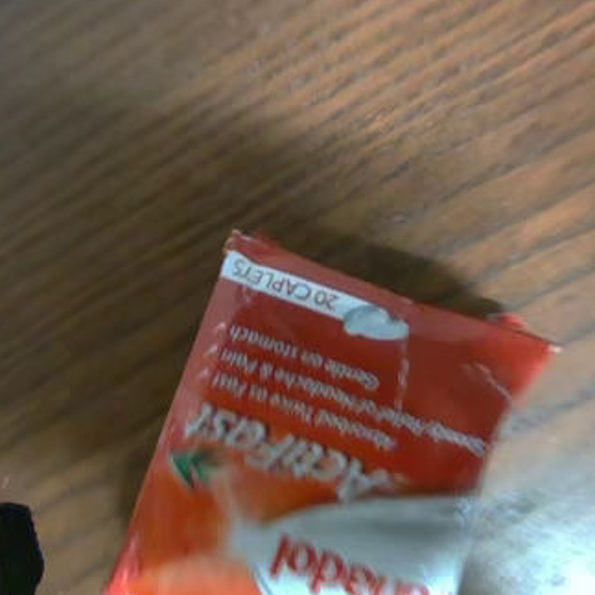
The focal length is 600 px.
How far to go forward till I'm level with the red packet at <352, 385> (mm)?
29 mm forward.
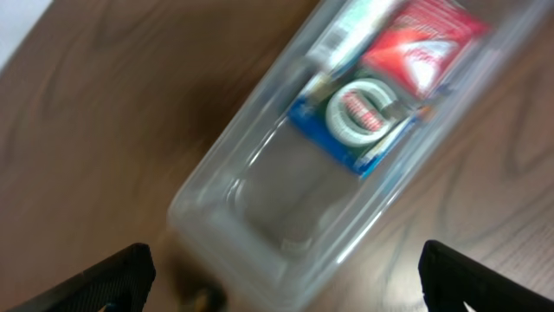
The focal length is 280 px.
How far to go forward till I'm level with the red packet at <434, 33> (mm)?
177 mm forward.
